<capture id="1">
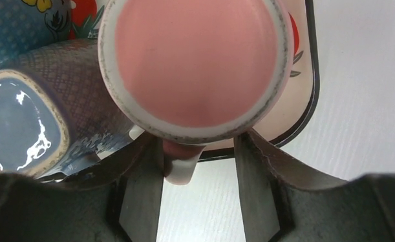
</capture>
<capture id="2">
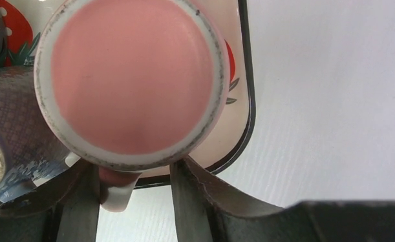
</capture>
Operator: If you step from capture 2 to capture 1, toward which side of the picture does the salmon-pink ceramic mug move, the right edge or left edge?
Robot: Right edge.
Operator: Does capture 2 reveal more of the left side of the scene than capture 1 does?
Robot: No.
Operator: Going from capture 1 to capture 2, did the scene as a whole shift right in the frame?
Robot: No.
